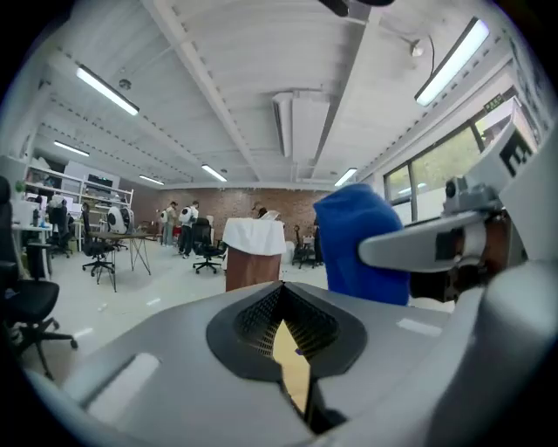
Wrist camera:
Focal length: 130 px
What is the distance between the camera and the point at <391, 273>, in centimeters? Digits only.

8.0

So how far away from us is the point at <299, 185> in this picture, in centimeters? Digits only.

435.5

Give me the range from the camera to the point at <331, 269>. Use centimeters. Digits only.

11.3

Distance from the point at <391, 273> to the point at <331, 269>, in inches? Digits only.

2.0

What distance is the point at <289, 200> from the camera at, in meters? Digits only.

4.315

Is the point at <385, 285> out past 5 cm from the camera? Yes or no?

yes

